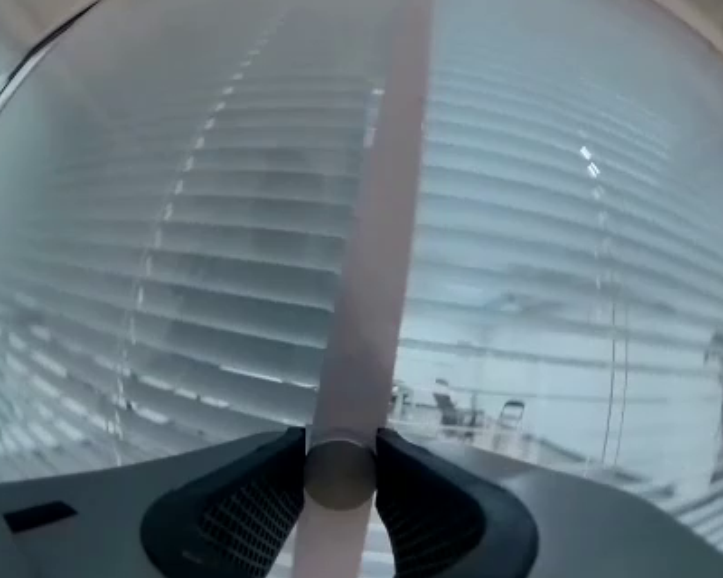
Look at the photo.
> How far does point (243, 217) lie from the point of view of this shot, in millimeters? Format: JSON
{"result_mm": 161}
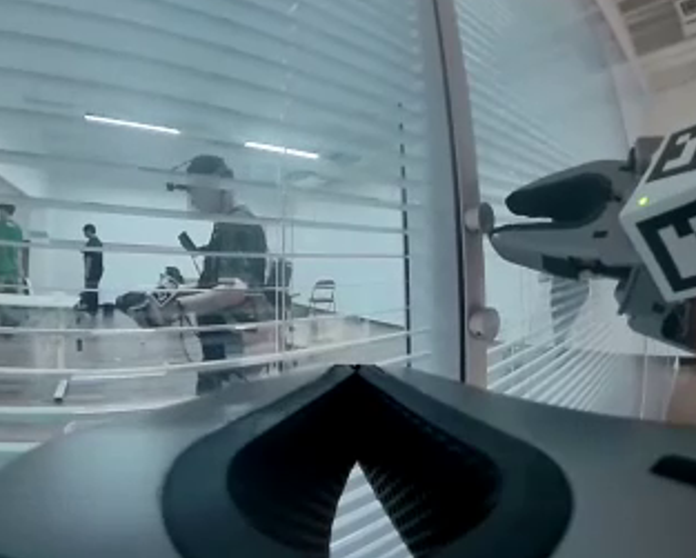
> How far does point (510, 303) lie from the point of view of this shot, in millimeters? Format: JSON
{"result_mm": 371}
